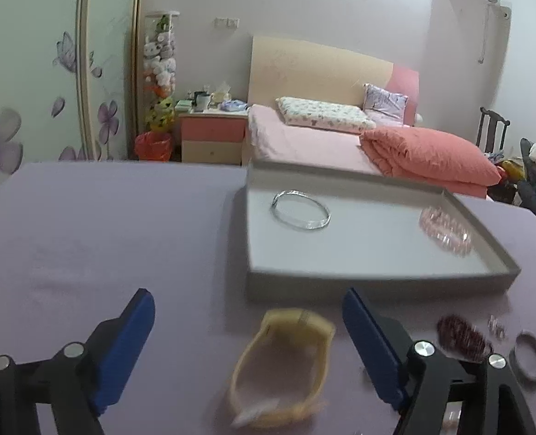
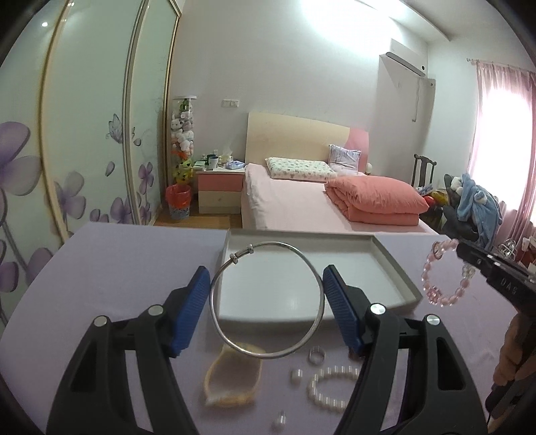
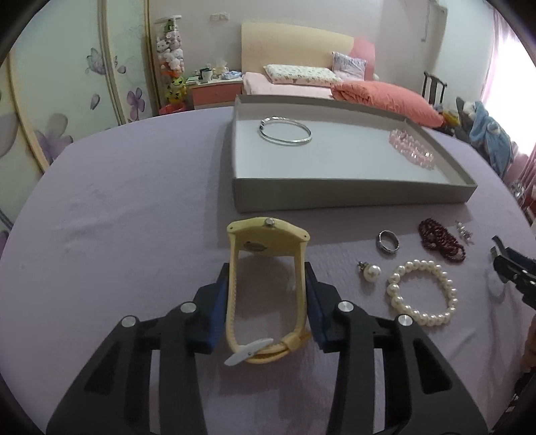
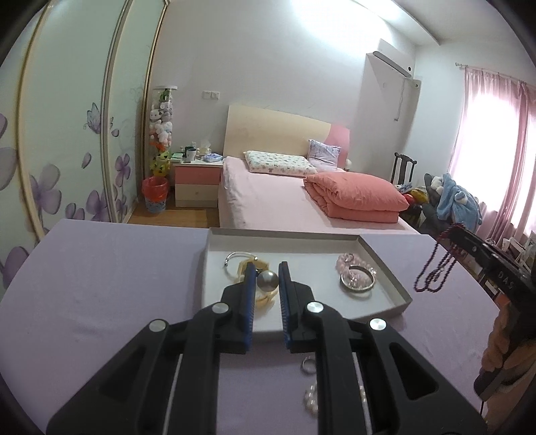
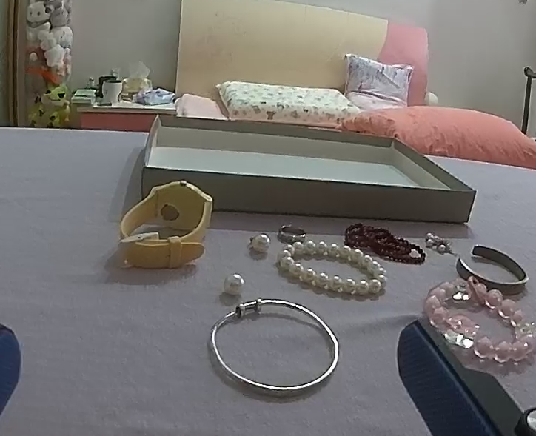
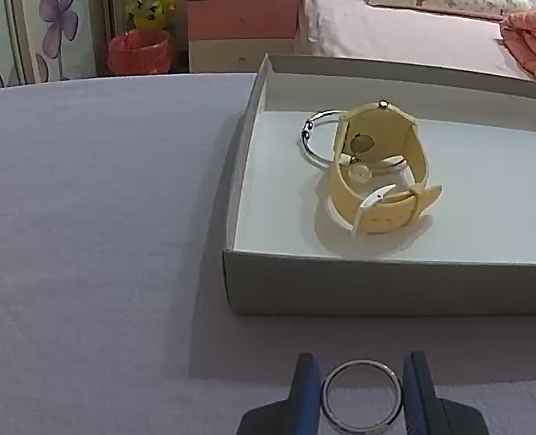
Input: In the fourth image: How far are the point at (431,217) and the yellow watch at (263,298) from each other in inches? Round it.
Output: 85
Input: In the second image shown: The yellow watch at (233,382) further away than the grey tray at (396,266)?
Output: no
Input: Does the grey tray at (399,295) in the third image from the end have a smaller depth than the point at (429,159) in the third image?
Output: no
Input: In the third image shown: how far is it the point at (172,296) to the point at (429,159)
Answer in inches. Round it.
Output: 14
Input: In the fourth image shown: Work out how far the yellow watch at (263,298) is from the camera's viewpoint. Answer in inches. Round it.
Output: 10
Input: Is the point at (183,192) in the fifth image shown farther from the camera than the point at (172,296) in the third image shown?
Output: yes
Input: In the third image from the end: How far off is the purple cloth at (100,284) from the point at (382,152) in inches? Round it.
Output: 126
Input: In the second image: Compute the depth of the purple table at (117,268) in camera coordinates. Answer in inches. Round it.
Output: 12
